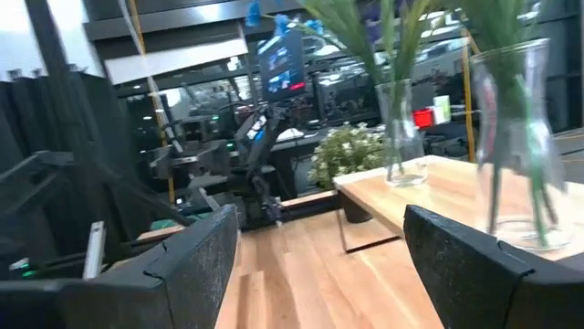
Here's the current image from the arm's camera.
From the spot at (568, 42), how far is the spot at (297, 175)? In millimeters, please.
~5000mm
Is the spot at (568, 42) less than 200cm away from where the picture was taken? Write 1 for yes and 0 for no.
0
